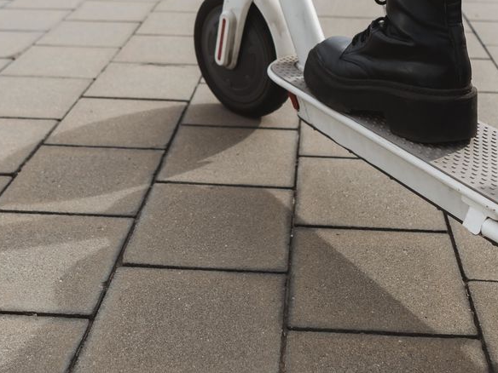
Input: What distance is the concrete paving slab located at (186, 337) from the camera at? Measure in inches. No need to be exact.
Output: about 44 inches
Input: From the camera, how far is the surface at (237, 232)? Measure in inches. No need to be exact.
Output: about 52 inches
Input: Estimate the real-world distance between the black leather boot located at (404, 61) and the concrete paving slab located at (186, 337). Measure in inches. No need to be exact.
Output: about 16 inches
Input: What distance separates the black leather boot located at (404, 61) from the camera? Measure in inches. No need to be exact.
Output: about 48 inches
